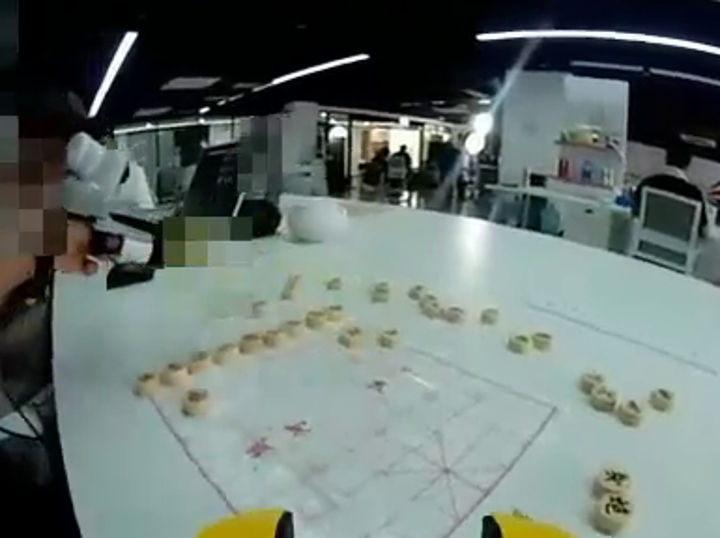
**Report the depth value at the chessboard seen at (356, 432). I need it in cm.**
~27.1 cm

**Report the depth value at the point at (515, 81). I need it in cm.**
~471.6 cm

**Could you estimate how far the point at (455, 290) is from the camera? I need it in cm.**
~57.5 cm

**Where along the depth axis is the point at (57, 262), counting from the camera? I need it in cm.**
~31.8 cm

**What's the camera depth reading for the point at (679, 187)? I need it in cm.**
~189.4 cm

